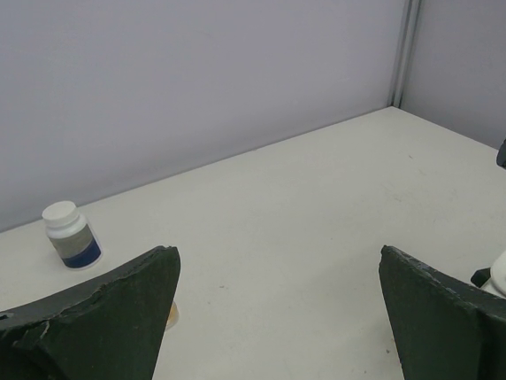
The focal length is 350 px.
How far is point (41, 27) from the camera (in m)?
0.454
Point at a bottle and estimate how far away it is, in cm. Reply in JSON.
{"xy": [68, 231], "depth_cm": 42.9}
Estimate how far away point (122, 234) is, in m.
0.521
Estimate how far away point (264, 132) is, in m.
0.732
